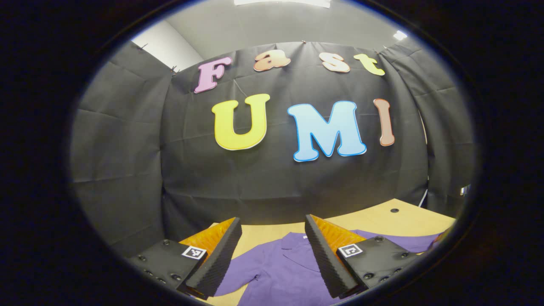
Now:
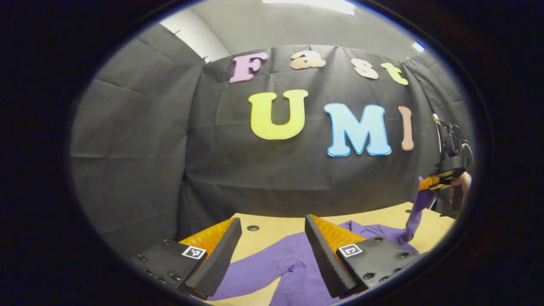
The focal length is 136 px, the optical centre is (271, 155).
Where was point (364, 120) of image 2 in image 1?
[332, 119]
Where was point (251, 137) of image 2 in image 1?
[217, 149]
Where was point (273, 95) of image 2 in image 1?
[235, 103]
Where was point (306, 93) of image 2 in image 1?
[268, 97]
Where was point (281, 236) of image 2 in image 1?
[253, 245]
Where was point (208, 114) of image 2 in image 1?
[177, 128]
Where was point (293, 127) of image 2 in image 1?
[255, 135]
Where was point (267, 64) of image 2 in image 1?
[231, 69]
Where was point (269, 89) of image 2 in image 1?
[232, 96]
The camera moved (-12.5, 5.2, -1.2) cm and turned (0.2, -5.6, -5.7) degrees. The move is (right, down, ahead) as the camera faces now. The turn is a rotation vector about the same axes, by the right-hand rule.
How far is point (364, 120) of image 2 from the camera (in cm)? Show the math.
In image 1: (332, 119)
Lens distortion: too large to triangulate
Estimated depth ≈ 63.4 cm
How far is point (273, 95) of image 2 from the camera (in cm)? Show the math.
In image 1: (235, 103)
Lens distortion: too large to triangulate
Estimated depth ≈ 79.5 cm
